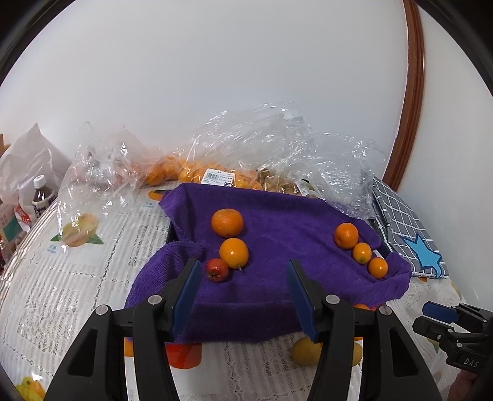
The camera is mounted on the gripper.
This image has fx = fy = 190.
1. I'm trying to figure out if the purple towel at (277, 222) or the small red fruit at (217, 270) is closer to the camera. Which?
the small red fruit
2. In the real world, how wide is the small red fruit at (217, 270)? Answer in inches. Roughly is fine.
1 inch
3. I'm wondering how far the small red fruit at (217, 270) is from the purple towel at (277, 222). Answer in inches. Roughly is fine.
6 inches
